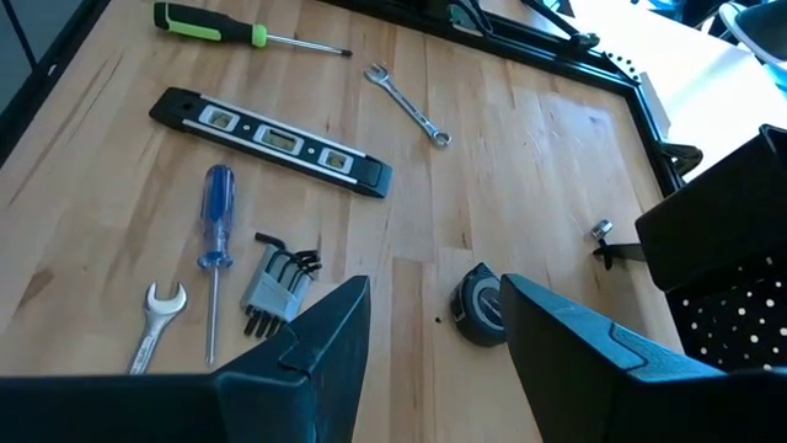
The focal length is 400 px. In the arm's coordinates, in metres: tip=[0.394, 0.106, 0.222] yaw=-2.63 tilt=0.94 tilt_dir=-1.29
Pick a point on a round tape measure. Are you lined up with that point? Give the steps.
Round tape measure: pixel (478, 307)
Spot straight below the gripper: (324, 401)
Error right in the picture ≈ 0.120 m
Error up in the picture ≈ 0.076 m
Picture right, in the arm's axes = (cos(yaw), sin(yaw)) = (cos(-2.63), sin(-2.63)) = (-0.872, -0.490)
Picture up, in the arm's axes = (-sin(yaw), cos(yaw)) = (0.490, -0.872)
Move = error right × picture right + error up × picture up = 0.120 × (-0.872, -0.490) + 0.076 × (0.490, -0.872) = (-0.067, -0.125) m
Goal = tip + move = (0.394, 0.106) + (-0.067, -0.125) = (0.327, -0.019) m
Distance to move = √((-0.067)² + (-0.125)²) = 0.142 m
Lined up (within 0.02 m)? 0.142 ≥ 0.02, so no
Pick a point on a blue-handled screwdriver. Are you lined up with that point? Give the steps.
Blue-handled screwdriver: pixel (218, 234)
Spot straight below the gripper: (324, 401)
Error right in the picture ≈ -0.100 m
Error up in the picture ≈ 0.117 m
Picture right, in the arm's axes = (cos(yaw), sin(yaw)) = (cos(-2.63), sin(-2.63)) = (-0.872, -0.490)
Picture up, in the arm's axes = (-sin(yaw), cos(yaw)) = (0.490, -0.872)
Move = error right × picture right + error up × picture up = -0.100 × (-0.872, -0.490) + 0.117 × (0.490, -0.872) = (0.145, -0.053) m
Goal = tip + move = (0.394, 0.106) + (0.145, -0.053) = (0.539, 0.053) m
Distance to move = √(0.145² + (-0.053)²) = 0.154 m
Lined up (within 0.02 m)? 0.154 ≥ 0.02, so no
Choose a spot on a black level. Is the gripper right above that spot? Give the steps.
Black level: pixel (272, 140)
Spot straight below the gripper: (324, 401)
Error right in the picture ≈ -0.074 m
Error up in the picture ≈ 0.225 m
Picture right, in the arm's axes = (cos(yaw), sin(yaw)) = (cos(-2.63), sin(-2.63)) = (-0.872, -0.490)
Picture up, in the arm's axes = (-sin(yaw), cos(yaw)) = (0.490, -0.872)
Move = error right × picture right + error up × picture up = -0.074 × (-0.872, -0.490) + 0.225 × (0.490, -0.872) = (0.175, -0.160) m
Goal = tip + move = (0.394, 0.106) + (0.175, -0.160) = (0.569, -0.054) m
Distance to move = √(0.175² + (-0.160)²) = 0.237 m
Lined up (within 0.02 m)? 0.237 ≥ 0.02, so no
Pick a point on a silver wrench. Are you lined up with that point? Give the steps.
Silver wrench: pixel (406, 105)
Spot straight below the gripper: (324, 401)
Error right in the picture ≈ 0.065 m
Error up in the picture ≈ 0.330 m
Picture right, in the arm's axes = (cos(yaw), sin(yaw)) = (cos(-2.63), sin(-2.63)) = (-0.872, -0.490)
Picture up, in the arm's axes = (-sin(yaw), cos(yaw)) = (0.490, -0.872)
Move = error right × picture right + error up × picture up = 0.065 × (-0.872, -0.490) + 0.330 × (0.490, -0.872) = (0.105, -0.320) m
Goal = tip + move = (0.394, 0.106) + (0.105, -0.320) = (0.499, -0.214) m
Distance to move = √(0.105² + (-0.320)²) = 0.337 m
Lined up (within 0.02 m)? 0.337 ≥ 0.02, so no
